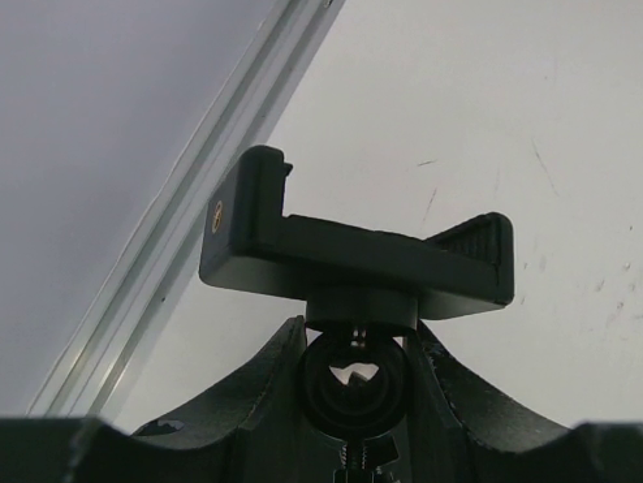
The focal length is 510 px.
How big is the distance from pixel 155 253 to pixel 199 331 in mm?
73

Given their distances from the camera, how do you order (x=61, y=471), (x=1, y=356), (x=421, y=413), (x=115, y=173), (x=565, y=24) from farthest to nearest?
1. (x=565, y=24)
2. (x=115, y=173)
3. (x=1, y=356)
4. (x=421, y=413)
5. (x=61, y=471)

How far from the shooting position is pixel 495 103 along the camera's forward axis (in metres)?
0.347

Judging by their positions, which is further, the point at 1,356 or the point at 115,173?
the point at 115,173

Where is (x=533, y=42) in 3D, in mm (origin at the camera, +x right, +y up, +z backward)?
(152, 143, -363)

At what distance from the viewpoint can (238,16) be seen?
0.404 metres

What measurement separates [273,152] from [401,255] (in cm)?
3.5

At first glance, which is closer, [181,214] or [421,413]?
[421,413]

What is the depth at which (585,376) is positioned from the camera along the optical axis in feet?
0.905

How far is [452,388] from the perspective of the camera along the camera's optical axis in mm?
89

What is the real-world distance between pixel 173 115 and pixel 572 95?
10.94 inches

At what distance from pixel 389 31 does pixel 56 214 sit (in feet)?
0.836

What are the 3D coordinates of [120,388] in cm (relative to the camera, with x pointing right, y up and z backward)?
(-12.0, -8.9, -31.1)

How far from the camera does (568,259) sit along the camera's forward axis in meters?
0.302

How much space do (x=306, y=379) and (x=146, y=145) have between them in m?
0.299

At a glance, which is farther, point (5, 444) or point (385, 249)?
point (385, 249)

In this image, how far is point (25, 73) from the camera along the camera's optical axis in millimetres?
255

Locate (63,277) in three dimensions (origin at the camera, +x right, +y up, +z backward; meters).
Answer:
(-0.160, -0.023, -0.328)

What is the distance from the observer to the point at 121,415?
297 millimetres

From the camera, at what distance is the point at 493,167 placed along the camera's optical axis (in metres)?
0.329

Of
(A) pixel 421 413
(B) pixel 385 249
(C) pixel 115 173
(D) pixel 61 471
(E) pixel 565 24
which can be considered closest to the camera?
(D) pixel 61 471

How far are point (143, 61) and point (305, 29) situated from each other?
0.462ft

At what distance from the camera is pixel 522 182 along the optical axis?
0.323 m
